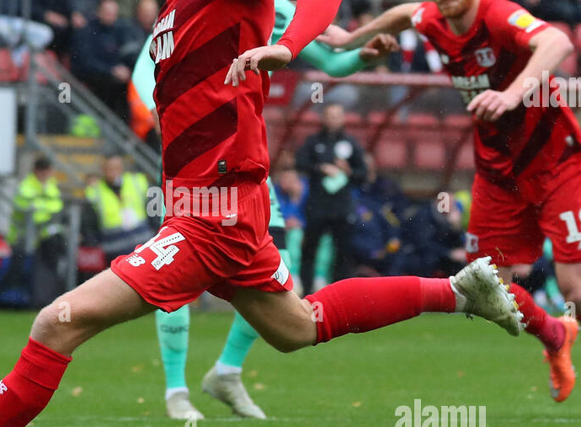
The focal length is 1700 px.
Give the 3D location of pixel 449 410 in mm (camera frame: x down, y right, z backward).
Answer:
(1023, 823, -8867)

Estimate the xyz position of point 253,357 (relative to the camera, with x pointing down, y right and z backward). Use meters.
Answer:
(1.09, -0.28, -12.90)

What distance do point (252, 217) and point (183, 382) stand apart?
10.6ft

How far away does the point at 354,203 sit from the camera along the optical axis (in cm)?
1856

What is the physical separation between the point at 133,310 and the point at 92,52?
13.8m

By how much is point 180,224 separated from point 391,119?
45.7 feet

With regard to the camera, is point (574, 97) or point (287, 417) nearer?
point (287, 417)

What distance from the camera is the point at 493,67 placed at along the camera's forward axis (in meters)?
8.25

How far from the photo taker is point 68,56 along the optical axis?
18.8 meters

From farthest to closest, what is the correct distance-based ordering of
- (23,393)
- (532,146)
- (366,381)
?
1. (366,381)
2. (532,146)
3. (23,393)

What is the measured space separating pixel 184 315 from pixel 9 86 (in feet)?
32.6

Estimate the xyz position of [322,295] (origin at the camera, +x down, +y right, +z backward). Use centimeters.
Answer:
(28, 11, -585)

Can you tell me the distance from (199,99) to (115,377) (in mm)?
5836

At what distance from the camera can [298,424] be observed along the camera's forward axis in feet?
27.5

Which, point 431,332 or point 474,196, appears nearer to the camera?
point 474,196

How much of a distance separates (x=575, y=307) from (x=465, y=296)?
107 inches

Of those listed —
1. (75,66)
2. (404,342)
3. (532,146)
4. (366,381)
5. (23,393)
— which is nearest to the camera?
(23,393)

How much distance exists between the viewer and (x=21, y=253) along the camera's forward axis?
17.9 metres

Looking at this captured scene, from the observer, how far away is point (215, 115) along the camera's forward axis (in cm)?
543

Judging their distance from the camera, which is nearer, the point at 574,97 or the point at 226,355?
the point at 226,355

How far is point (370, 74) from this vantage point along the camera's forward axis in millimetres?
19238

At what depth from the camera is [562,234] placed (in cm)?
836

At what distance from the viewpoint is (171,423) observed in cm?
831
